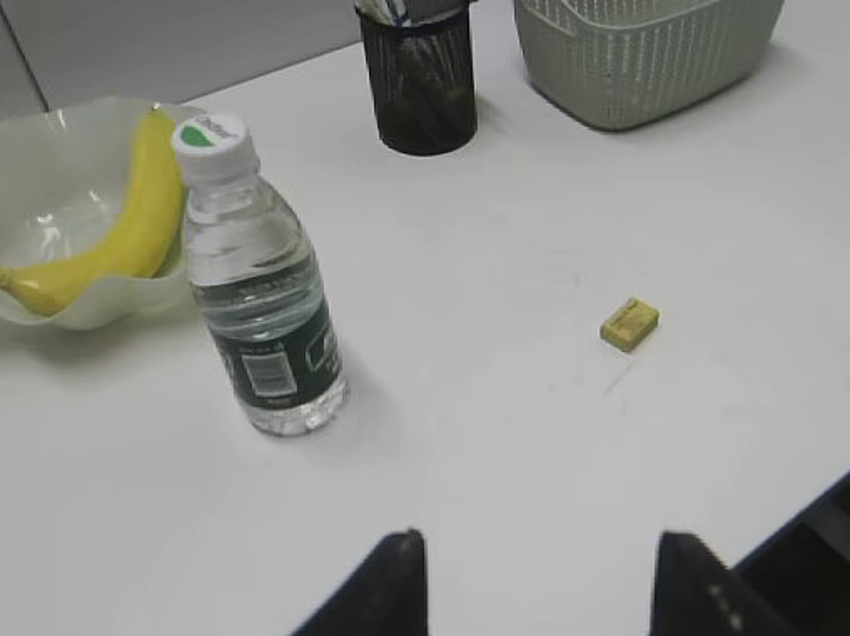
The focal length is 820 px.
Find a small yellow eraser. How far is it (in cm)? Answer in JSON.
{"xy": [632, 321], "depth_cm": 48.8}
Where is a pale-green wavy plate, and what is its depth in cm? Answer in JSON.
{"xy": [44, 159], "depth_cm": 56.3}
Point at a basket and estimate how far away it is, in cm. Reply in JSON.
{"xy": [635, 57], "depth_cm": 58.3}
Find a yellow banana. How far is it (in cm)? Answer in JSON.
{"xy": [114, 229], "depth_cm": 51.2}
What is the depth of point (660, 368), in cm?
47.8
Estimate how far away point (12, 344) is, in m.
0.496
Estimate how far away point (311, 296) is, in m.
0.393
